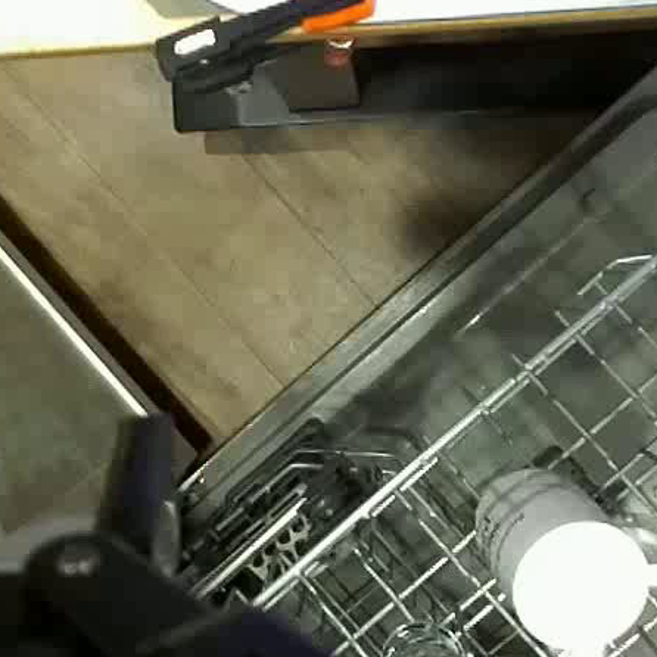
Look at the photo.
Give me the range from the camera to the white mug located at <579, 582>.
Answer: 64.6 centimeters
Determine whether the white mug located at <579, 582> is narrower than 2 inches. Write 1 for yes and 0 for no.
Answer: 0
